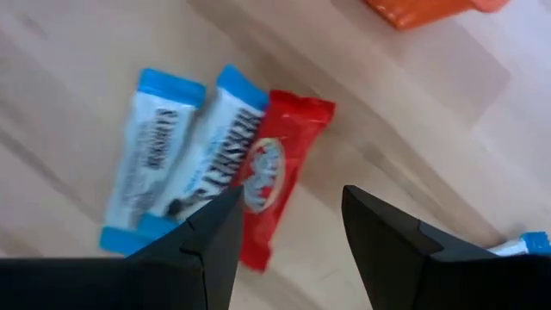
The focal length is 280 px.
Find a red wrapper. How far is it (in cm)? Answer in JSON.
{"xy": [297, 117], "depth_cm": 13.4}
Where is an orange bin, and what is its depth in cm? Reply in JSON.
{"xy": [410, 20], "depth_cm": 14.3}
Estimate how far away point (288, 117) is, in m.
0.135
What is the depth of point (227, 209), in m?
0.081
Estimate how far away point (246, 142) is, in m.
0.143
